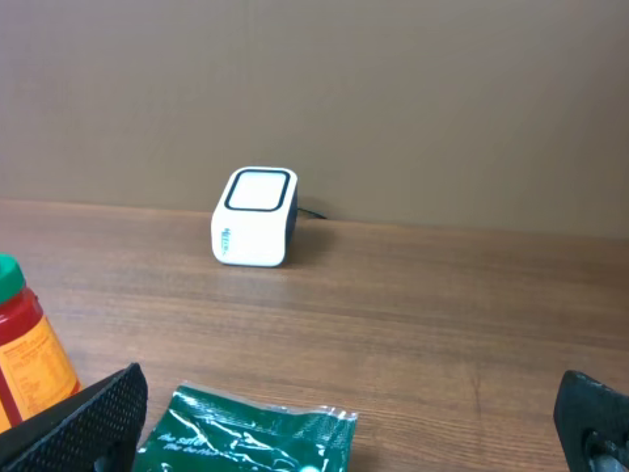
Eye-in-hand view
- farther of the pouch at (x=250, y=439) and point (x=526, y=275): point (x=526, y=275)
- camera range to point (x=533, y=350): 14.7 inches
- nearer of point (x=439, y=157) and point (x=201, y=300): point (x=201, y=300)
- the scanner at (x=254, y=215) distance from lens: 19.9 inches
